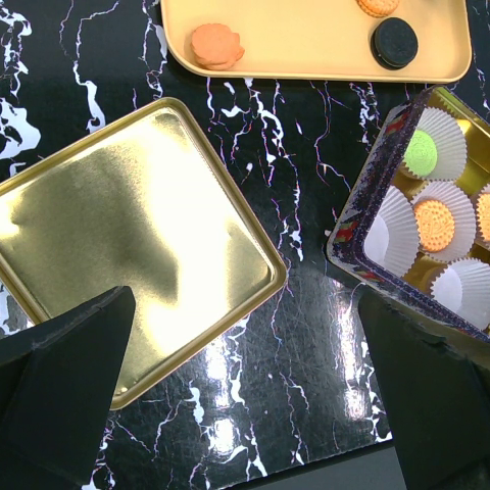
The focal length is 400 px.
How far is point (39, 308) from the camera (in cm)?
27.9
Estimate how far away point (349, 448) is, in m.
0.35
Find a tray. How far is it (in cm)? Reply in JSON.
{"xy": [312, 46], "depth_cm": 35.4}
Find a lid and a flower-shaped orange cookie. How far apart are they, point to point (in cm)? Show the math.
Lid: pixel (130, 254), depth ≈ 30.0 cm
Flower-shaped orange cookie: pixel (216, 44), depth ≈ 30.8 cm
Difference in the image plane ≈ 17.6 cm
Depth difference = 30.8 - 30.0 = 0.8 cm
Distance = √(difference in the image plane² + depth difference²) = √(17.6² + 0.8²) = 17.6 cm
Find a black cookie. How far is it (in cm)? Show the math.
Location: (394, 42)
Opposite edges: (377, 27), (411, 60)
Apparent size = √((411 - 377)² + (60 - 27)²) = 47 px
Physical size ≈ 4.5 cm
Depth = focal length · physical size / apparent size = 400 · 4.5 / 47 = 38.3 cm
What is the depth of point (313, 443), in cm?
34.2
